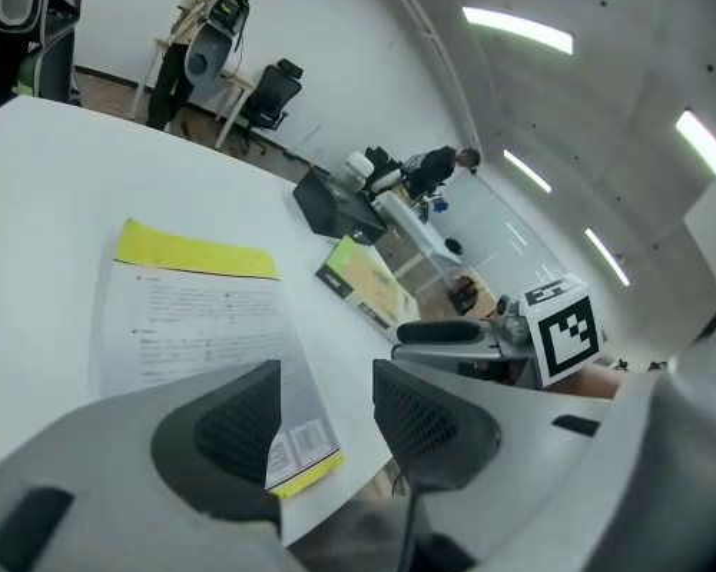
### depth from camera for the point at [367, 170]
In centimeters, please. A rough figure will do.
44 cm

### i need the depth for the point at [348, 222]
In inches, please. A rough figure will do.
18 in

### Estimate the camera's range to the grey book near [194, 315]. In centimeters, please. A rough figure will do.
17 cm

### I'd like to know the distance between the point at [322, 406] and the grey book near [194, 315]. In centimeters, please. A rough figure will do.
17 cm

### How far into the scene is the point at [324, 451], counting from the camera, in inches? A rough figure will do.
8 in

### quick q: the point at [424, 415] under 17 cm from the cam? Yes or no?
Yes

